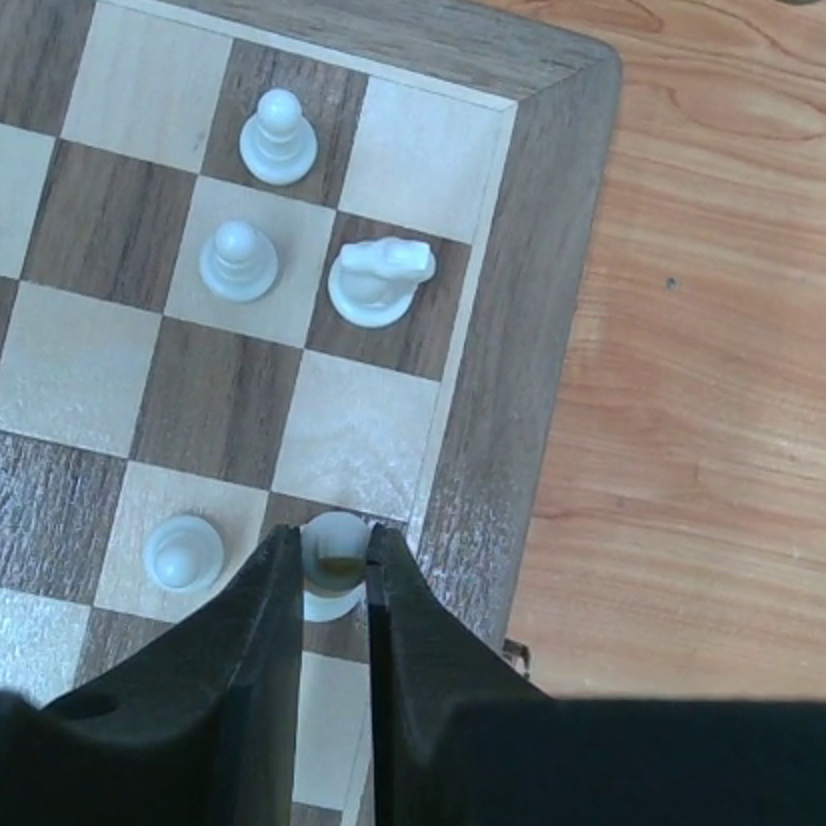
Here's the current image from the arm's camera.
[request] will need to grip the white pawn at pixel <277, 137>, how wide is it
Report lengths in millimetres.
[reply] About 16 millimetres.
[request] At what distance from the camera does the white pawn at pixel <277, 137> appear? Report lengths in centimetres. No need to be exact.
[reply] About 18 centimetres.
